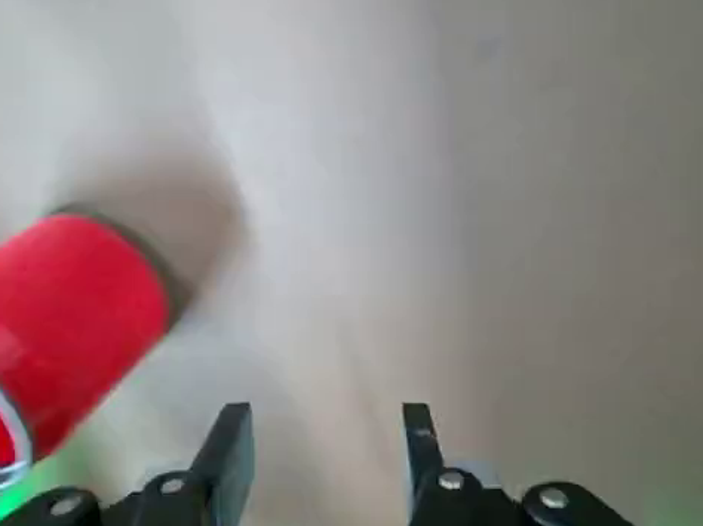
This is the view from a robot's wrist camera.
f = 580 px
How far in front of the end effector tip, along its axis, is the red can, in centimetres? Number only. 29.0
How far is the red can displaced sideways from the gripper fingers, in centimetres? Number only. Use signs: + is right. -26.2
